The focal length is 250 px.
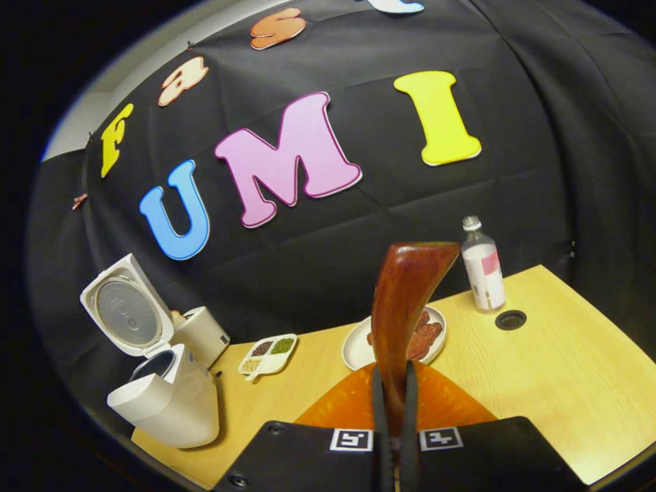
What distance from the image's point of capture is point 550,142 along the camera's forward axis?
43.9 centimetres

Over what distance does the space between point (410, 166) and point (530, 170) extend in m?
0.35

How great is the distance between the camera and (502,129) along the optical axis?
1.558ft

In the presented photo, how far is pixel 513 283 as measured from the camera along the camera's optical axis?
40.7 cm

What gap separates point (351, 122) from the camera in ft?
1.83

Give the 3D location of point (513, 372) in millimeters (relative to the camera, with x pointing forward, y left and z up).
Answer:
(223, -237, -199)

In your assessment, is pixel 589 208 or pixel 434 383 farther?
pixel 589 208

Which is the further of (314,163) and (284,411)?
(314,163)

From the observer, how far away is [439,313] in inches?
16.02

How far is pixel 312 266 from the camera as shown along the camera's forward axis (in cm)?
68.1

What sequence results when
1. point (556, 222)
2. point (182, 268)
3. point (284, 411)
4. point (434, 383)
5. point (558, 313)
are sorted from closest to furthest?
point (434, 383) → point (558, 313) → point (284, 411) → point (556, 222) → point (182, 268)

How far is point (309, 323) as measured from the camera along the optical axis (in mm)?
736

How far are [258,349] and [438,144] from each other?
764 mm

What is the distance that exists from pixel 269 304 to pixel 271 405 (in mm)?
392

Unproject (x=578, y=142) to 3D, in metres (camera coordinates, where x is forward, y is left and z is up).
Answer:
(0.349, -0.642, 0.348)

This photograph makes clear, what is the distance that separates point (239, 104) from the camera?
1.939ft

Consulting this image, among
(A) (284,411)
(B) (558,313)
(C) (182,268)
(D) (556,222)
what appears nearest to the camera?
(B) (558,313)

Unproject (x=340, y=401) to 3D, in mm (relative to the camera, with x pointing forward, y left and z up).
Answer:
(90, 0, -77)

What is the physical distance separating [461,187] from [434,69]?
40.5 centimetres

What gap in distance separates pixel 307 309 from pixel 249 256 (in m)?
0.25

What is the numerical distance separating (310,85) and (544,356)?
2.742 feet

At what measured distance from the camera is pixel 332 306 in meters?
0.70

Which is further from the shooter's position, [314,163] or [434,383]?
[314,163]
